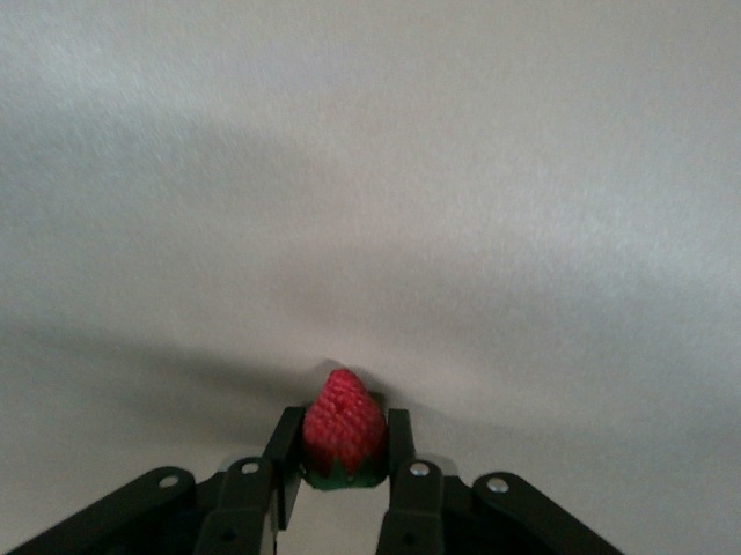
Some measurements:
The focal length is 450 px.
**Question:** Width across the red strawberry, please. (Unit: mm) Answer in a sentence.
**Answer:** The red strawberry is roughly 27 mm across.

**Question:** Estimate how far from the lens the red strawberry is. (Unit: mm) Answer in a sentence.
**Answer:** The z-distance from the camera to the red strawberry is 140 mm.

